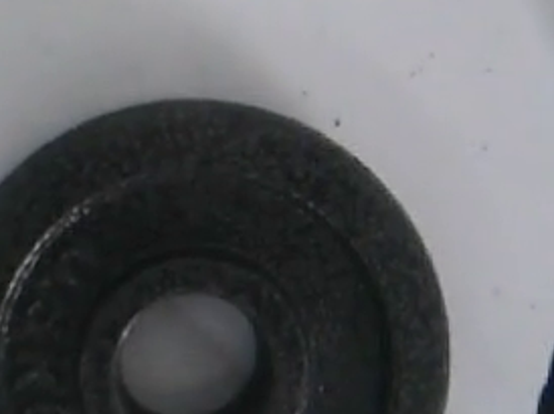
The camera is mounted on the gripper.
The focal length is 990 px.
The image puts the black plate near (191, 356) at a depth of 0.19 m.
For the point at (504, 406) versus the point at (273, 192), the deeper object is the point at (504, 406).
Looking through the camera, the point at (338, 209) is about 0.18 m away.
Seen from the camera, the point at (441, 55) lies at a depth of 0.19 m.
The distance of the point at (324, 229) from the black plate near (191, 356) is about 0.04 m.
The direct distance between the point at (273, 192) and the point at (504, 406) works out to 0.07 m.
The camera's distance to the point at (324, 229) comes out to 0.18 m.
The straight-line distance between the point at (441, 55) and the point at (510, 112) is 0.02 m.
